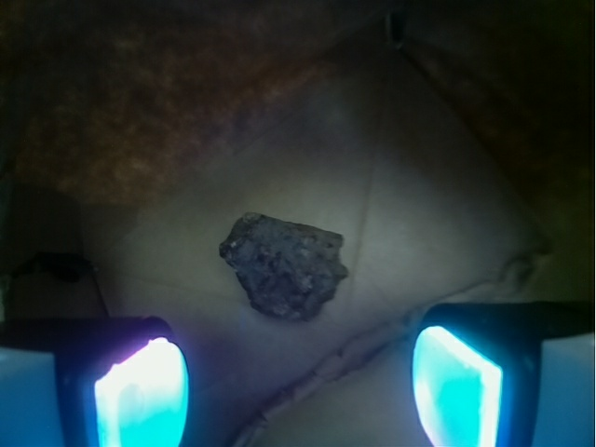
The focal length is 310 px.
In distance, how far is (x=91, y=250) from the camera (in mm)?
125

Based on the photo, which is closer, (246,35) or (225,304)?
(246,35)

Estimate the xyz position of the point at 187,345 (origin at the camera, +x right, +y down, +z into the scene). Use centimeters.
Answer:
(-3.7, 4.6, 11.8)

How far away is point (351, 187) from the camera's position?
0.12m

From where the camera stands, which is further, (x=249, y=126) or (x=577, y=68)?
(x=249, y=126)

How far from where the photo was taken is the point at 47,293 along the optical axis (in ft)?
0.36

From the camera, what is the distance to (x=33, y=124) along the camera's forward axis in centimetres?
8.2

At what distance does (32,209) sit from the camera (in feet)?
0.32

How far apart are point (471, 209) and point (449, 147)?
25mm

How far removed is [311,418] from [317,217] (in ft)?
0.25

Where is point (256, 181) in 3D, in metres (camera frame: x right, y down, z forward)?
(-0.011, -0.019, 0.124)

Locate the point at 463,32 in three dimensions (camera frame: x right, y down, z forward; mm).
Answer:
(57, -62, 90)

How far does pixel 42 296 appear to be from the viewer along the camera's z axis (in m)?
0.11

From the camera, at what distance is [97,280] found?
126 mm

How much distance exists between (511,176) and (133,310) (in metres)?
0.16

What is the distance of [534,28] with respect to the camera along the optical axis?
7.3cm

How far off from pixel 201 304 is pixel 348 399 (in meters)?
0.07

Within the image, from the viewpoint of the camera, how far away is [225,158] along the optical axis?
0.13 metres

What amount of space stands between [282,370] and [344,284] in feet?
0.13

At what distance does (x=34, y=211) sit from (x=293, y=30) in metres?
0.10

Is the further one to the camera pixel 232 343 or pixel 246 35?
pixel 232 343
